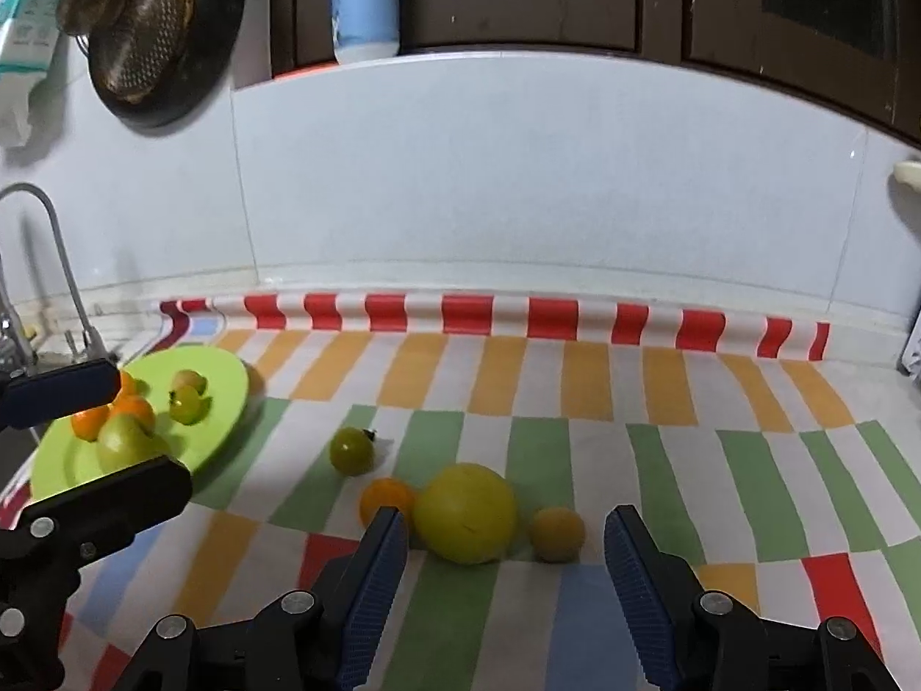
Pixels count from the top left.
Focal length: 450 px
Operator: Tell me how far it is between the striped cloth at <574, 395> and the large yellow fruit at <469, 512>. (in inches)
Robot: The distance from the striped cloth at <574, 395> to the large yellow fruit at <469, 512> is 6.2 in.
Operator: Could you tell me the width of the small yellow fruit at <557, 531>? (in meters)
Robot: To fit around the small yellow fruit at <557, 531>, the fingers should spread 0.027 m.
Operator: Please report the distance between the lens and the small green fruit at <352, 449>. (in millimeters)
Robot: From where the picture was taken, the small green fruit at <352, 449> is about 256 mm away.
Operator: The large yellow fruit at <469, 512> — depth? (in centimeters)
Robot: The large yellow fruit at <469, 512> sits 19.7 cm from the camera.
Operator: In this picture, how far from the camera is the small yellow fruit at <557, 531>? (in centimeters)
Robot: From the lens, the small yellow fruit at <557, 531> is about 21.1 cm away.
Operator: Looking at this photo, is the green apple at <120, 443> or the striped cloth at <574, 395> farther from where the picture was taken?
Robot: Measured from the camera, the farther of the green apple at <120, 443> and the striped cloth at <574, 395> is the striped cloth.
